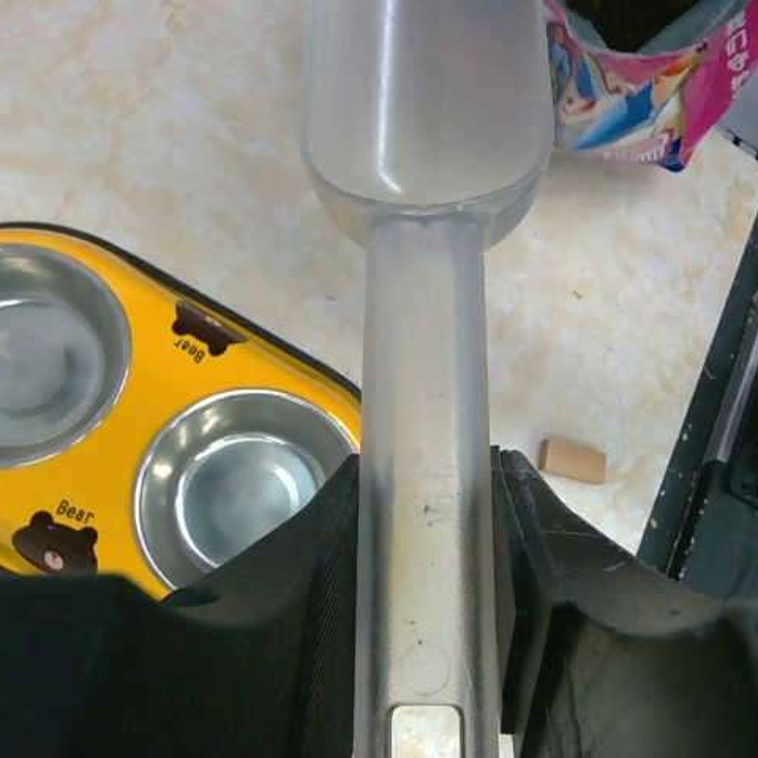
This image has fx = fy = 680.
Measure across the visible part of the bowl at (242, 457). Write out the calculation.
Physical size ≈ 13.0 cm
Edge pixels: (137, 534), (317, 407)
Size in the image = sqrt((317 - 137)^2 + (534 - 407)^2) = 220 px
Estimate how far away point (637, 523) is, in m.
0.54
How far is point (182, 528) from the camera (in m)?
0.43
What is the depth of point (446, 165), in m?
0.14
